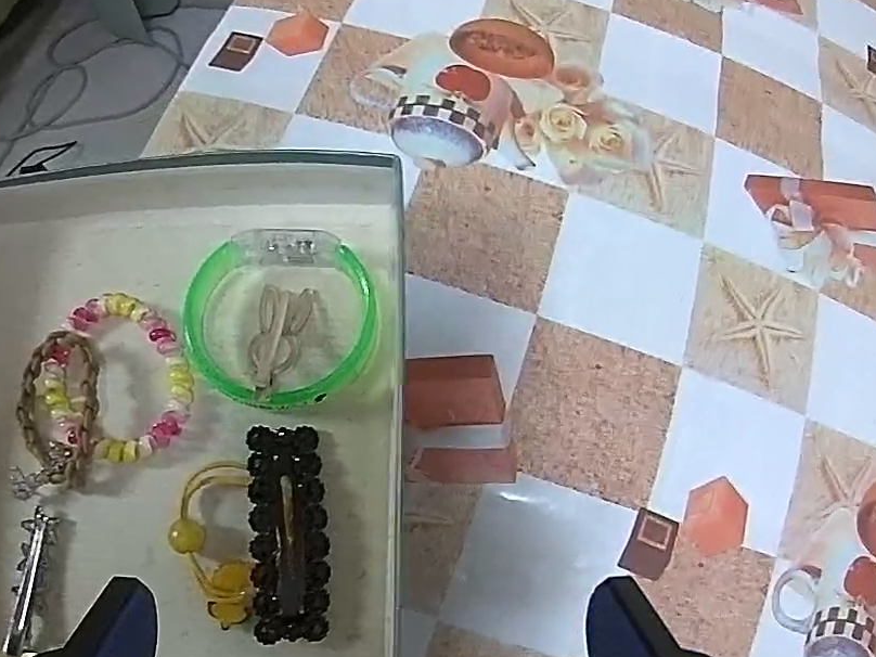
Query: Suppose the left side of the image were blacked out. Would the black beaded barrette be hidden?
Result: Yes
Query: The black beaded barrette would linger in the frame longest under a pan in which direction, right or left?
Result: Left
